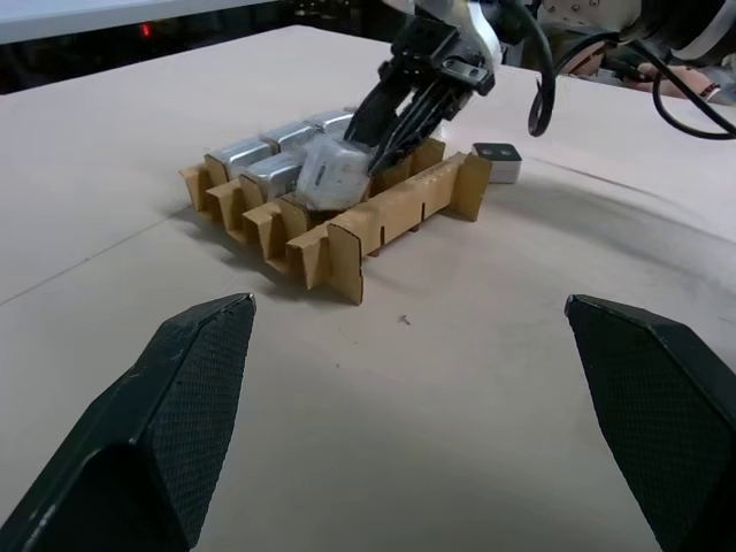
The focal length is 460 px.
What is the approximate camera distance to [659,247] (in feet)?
1.09

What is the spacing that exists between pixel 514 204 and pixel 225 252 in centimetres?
23.4

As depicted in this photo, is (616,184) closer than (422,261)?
No

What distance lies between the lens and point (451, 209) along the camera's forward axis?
36.6 centimetres

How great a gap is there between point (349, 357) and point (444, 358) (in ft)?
0.17

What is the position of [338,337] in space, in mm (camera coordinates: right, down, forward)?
(-16, 32, 254)

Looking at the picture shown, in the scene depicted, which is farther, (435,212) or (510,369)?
(435,212)

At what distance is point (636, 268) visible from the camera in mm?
314

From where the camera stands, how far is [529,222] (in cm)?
35.6

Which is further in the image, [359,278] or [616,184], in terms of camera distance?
[616,184]

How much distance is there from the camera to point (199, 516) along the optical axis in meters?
0.07

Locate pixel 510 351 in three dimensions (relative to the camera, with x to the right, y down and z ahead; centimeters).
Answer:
(7.9, 3.9, 25.0)

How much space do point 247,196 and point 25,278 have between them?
0.490 feet

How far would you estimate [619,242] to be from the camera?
1.112 feet

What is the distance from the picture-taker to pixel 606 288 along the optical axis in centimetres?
29.6

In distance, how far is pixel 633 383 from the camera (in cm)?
7.6

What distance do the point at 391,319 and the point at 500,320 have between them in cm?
6.5

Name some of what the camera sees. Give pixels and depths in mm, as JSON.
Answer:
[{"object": "tan cardboard divider tray", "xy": [346, 220], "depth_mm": 278}]
